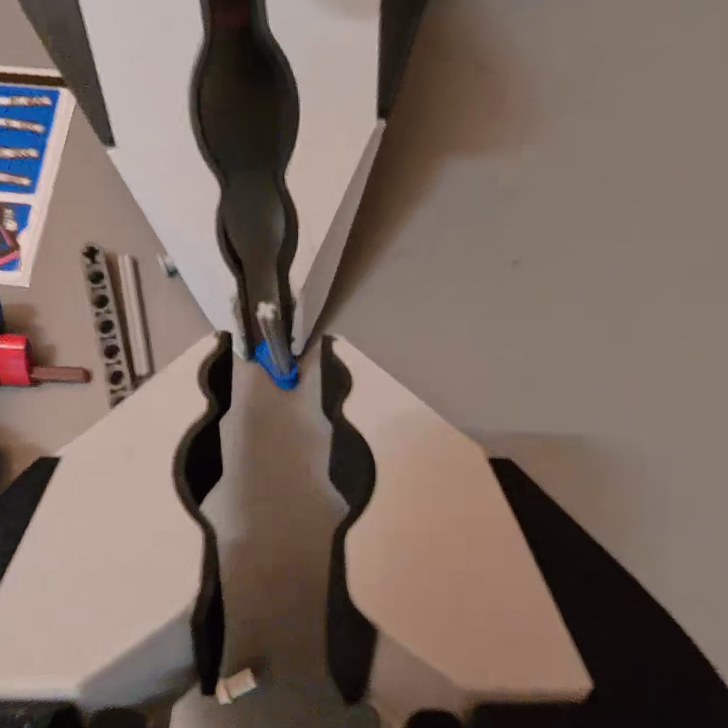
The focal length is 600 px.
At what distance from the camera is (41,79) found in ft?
0.650

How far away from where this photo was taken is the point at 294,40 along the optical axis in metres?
0.135

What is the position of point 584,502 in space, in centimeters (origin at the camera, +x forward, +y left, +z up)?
(17.2, -5.8, -3.9)

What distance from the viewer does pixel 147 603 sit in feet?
0.221

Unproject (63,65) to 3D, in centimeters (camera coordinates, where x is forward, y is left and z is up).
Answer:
(12.5, 6.6, 6.4)

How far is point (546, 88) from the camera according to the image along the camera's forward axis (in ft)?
0.701

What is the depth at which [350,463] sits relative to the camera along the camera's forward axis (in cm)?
10.3

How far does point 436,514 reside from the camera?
8.7cm

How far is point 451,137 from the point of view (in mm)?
205

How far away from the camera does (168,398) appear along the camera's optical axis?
0.347 ft

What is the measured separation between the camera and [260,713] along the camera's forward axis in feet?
0.480
